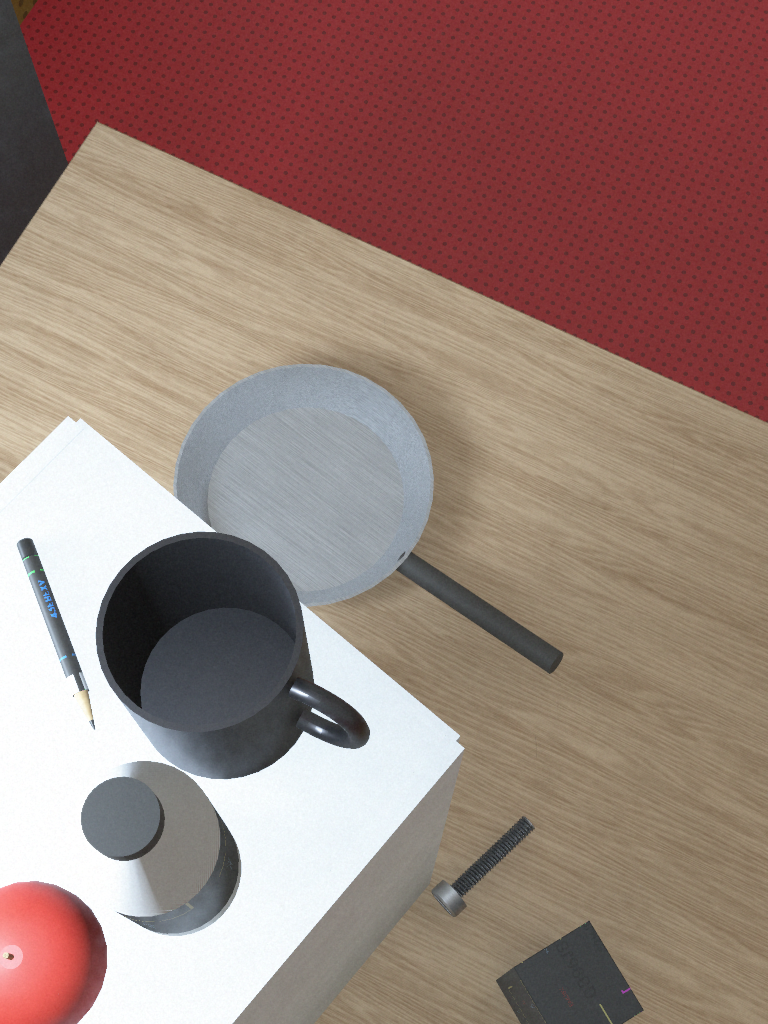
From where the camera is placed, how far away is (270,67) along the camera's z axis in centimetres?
239.8

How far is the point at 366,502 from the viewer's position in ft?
4.710

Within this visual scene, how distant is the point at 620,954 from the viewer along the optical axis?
1.299 m

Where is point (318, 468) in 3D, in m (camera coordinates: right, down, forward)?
(-0.062, -0.041, 1.447)

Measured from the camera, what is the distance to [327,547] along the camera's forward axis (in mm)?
1420

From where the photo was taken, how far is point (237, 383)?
1433 millimetres

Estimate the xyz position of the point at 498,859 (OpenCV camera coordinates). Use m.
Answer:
(0.099, 0.299, 1.307)

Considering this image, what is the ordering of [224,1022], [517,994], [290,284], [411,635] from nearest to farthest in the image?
[224,1022]
[517,994]
[411,635]
[290,284]

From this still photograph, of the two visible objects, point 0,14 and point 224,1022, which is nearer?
point 224,1022

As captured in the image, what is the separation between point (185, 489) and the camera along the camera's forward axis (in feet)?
4.622

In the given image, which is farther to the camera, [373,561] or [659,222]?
[659,222]

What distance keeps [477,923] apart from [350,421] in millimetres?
482

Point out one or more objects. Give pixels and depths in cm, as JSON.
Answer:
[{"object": "pan", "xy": [327, 489], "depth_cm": 144.0}, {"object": "box", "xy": [570, 984], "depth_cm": 111.0}]

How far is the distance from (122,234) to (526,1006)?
84.5 cm

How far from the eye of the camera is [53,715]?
2.489 ft

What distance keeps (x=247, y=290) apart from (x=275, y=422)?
14.9 centimetres

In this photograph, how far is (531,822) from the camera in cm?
133.7

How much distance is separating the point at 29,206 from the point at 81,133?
0.708 m
